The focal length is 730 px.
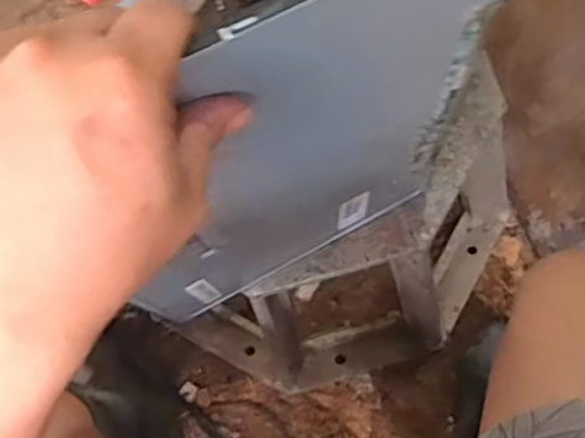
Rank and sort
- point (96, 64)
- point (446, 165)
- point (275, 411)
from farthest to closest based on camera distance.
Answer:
point (275, 411), point (446, 165), point (96, 64)

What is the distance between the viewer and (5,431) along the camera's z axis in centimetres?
22.8

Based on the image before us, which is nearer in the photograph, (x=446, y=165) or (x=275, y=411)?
(x=446, y=165)

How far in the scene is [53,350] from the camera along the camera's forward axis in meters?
0.226

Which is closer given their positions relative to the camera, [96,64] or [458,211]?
[96,64]

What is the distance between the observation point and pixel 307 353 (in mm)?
973

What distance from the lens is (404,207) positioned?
66.9 cm

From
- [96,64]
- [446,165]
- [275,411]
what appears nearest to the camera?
[96,64]

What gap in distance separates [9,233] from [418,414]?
2.647ft

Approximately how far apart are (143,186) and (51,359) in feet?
0.186

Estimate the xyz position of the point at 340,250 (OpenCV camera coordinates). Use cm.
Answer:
(4.5, 2.8, 66.7)

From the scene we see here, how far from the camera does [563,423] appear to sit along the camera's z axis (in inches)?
19.38

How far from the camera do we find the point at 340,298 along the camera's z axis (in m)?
1.022

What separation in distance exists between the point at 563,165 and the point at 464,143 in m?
0.303

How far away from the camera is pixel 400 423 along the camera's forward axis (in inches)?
37.68

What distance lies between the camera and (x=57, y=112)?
0.219 meters

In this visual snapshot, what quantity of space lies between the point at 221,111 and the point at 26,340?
111mm

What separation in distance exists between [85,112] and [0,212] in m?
0.037

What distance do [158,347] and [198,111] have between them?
2.503 ft

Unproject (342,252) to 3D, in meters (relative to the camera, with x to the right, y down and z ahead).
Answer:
(0.047, 0.030, 0.664)

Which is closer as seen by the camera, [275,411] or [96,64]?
[96,64]

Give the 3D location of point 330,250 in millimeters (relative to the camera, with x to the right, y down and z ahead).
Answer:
(36, 28, 673)

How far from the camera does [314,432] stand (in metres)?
0.963
